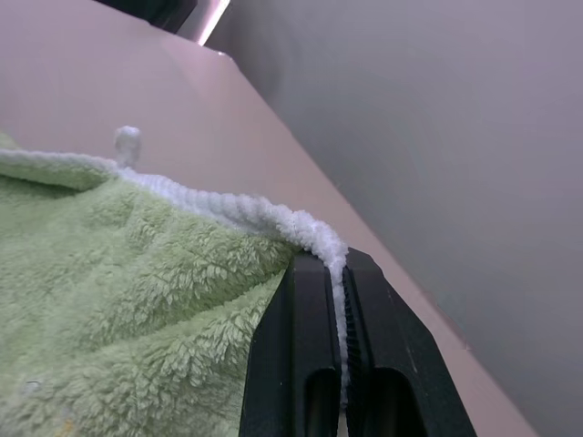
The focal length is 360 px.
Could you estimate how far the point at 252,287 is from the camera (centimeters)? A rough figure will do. The depth is 10 centimeters.
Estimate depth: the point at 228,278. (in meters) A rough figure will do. It's 0.10 meters away.
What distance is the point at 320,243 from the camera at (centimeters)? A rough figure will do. I'd say 9 centimeters.
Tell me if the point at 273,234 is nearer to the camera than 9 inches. yes
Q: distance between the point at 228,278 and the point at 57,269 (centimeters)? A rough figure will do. It comes to 8 centimeters.
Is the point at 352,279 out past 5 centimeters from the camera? yes
